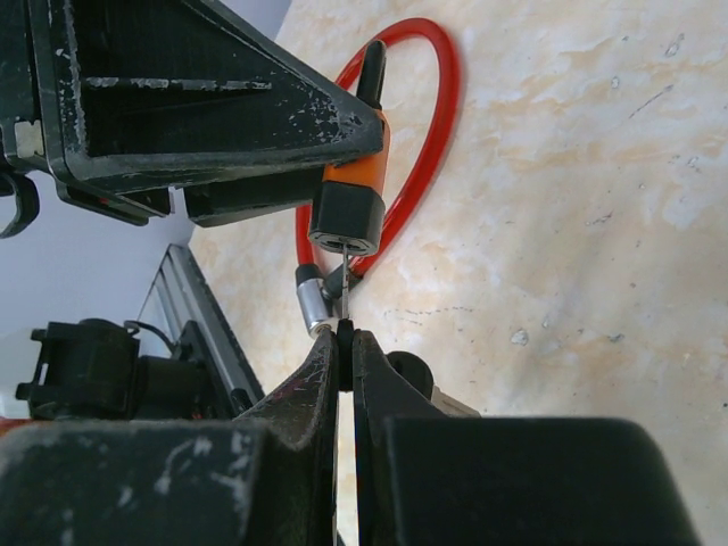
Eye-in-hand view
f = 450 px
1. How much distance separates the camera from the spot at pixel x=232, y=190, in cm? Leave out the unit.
17.5
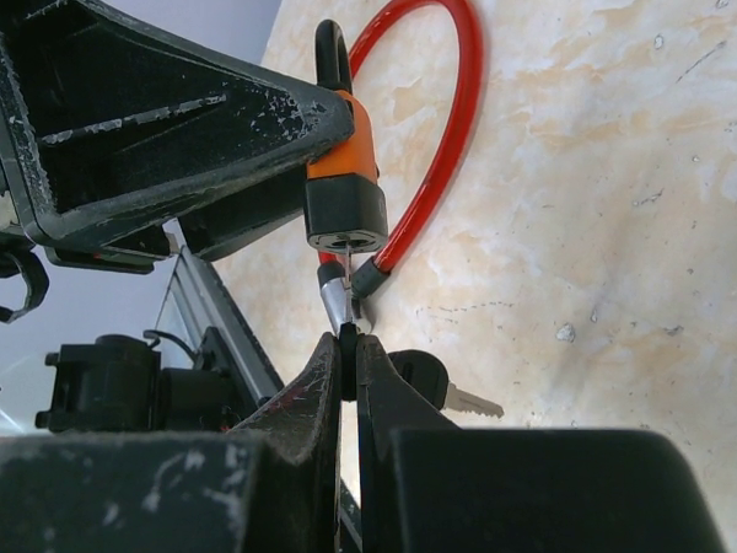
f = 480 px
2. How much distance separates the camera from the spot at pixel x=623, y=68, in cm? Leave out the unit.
21.3
